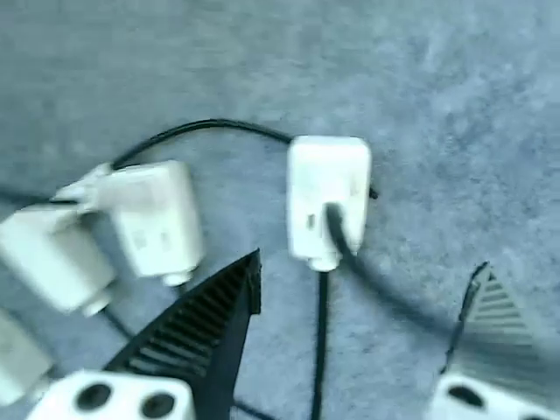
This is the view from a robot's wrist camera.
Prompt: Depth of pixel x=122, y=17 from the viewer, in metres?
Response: about 0.159 metres

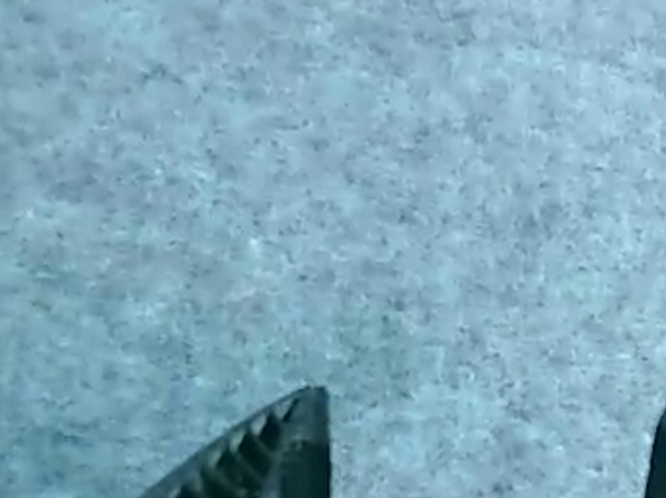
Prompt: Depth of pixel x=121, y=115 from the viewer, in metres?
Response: about 0.167 metres

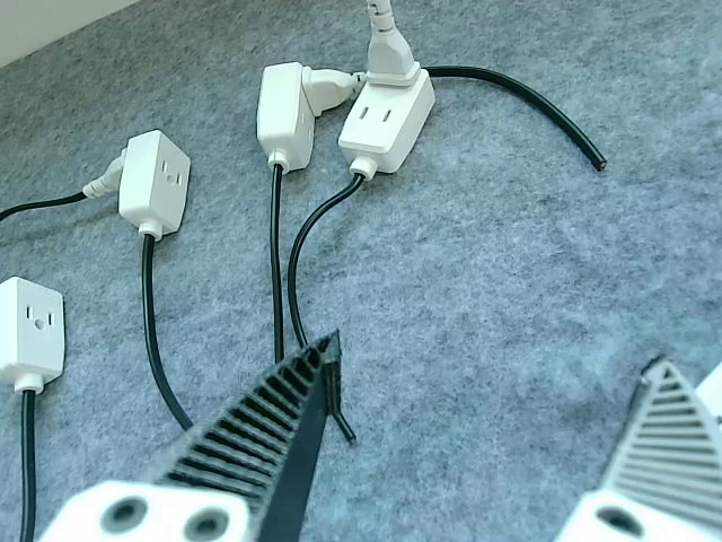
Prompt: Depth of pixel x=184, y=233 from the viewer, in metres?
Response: about 0.265 metres

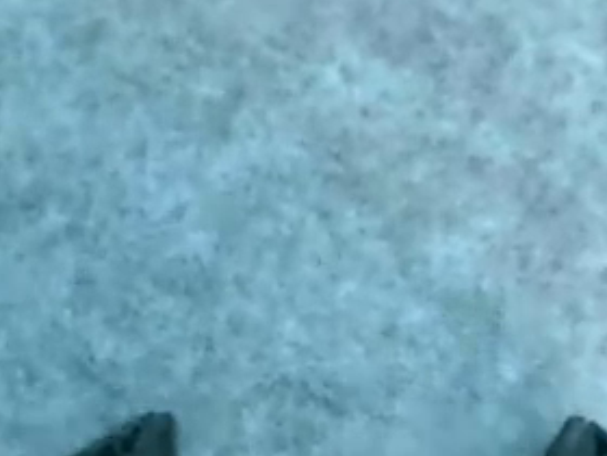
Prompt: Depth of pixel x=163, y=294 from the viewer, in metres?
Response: about 0.115 metres

